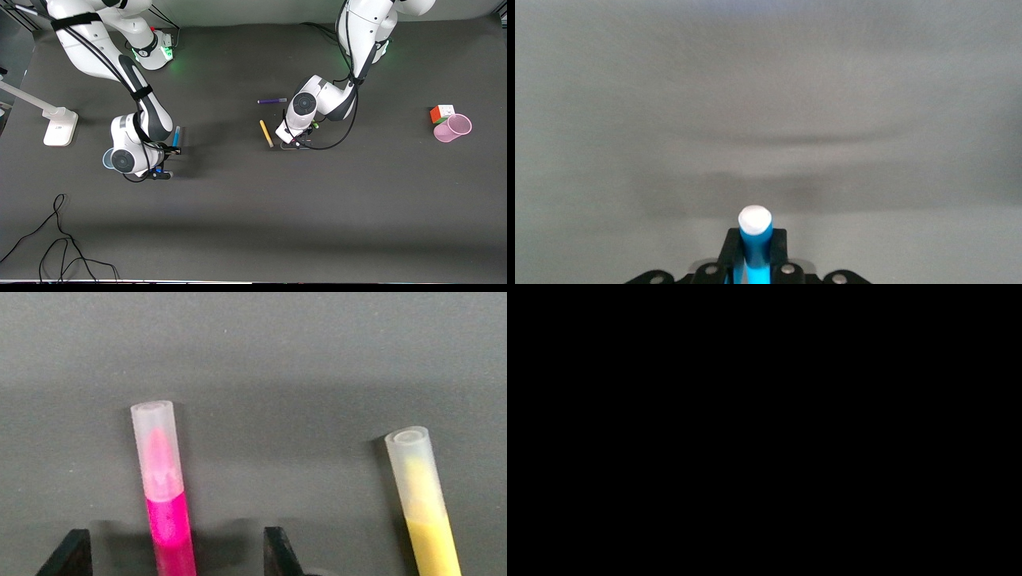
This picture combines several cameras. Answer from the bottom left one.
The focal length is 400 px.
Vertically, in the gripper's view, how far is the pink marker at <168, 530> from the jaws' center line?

up by 19 millimetres

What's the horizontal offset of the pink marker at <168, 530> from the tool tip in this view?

left by 3 millimetres

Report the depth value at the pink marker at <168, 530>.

approximately 149 millimetres

